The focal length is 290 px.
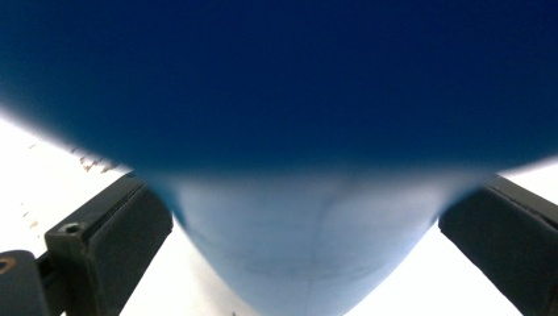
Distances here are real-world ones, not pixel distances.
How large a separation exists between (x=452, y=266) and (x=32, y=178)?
26.0 cm

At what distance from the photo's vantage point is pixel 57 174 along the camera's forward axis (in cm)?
18.9

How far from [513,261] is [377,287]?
0.081 metres

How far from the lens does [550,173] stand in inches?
6.68

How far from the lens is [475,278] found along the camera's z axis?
143mm

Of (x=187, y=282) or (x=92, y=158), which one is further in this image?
(x=92, y=158)

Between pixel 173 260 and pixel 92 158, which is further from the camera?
pixel 92 158

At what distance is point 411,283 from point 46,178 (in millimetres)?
231

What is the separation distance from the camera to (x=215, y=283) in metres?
0.150

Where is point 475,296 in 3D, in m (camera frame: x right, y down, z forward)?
(0.096, 0.068, 0.139)

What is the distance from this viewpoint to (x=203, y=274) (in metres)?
0.152

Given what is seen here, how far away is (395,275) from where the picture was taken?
146 millimetres

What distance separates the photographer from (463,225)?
3.30 inches

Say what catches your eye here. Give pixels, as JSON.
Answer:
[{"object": "bottle", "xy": [296, 132]}]

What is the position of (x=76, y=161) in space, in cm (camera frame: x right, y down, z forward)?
(-13.7, 0.3, 19.4)

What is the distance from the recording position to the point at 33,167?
0.633 feet
